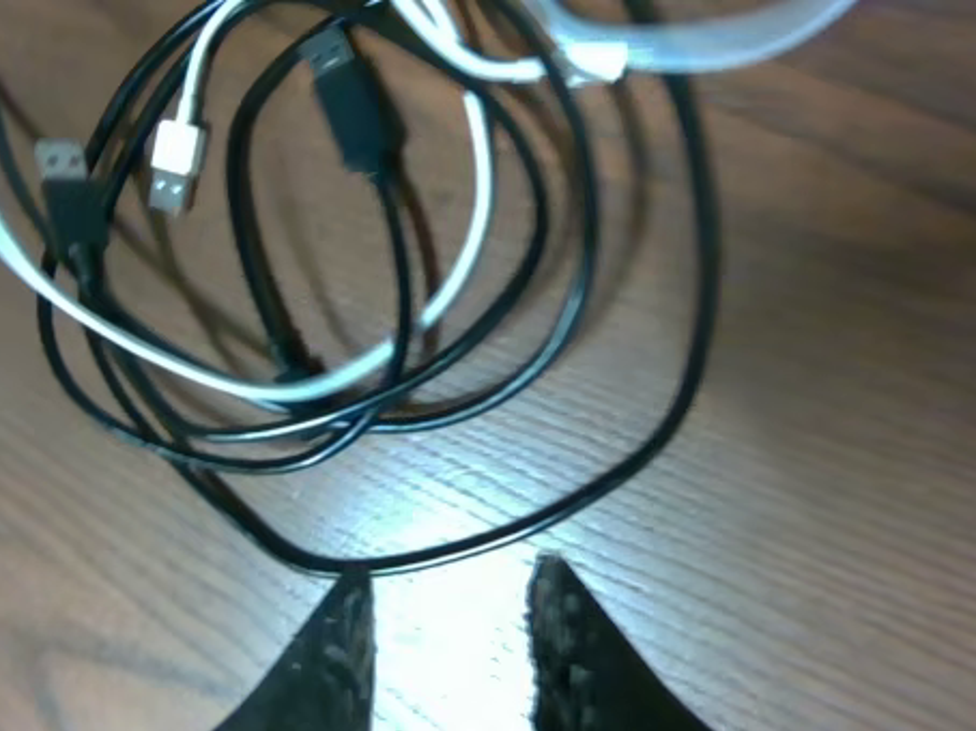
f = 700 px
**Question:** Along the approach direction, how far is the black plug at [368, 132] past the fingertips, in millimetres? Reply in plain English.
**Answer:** Depth-wise, along the approach, the black plug at [368, 132] lies in front of the fingers by 125 mm.

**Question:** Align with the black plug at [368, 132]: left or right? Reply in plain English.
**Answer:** In this image, the black plug at [368, 132] sits on the gripper's left.

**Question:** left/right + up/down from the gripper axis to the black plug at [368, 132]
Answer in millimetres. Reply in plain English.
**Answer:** Aligning the claw with the black plug at [368, 132] in the end effector's frame takes 20 mm left and 55 mm up.

